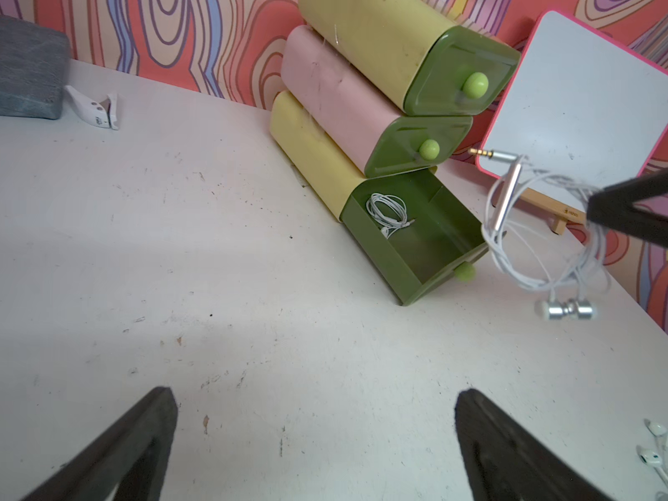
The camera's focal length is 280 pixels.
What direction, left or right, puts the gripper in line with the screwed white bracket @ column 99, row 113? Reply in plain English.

In the photo, the screwed white bracket @ column 99, row 113 is found to the left of the gripper.

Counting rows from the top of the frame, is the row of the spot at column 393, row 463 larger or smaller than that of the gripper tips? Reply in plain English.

The row number is larger for the spot at column 393, row 463.

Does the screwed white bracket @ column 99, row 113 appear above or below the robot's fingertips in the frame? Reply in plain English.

In the frame, the screwed white bracket @ column 99, row 113 is above the robot's fingertips.

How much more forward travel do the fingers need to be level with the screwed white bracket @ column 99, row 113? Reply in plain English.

The along-axis distance from the fingertips to the screwed white bracket @ column 99, row 113 works out to 0.293 m.

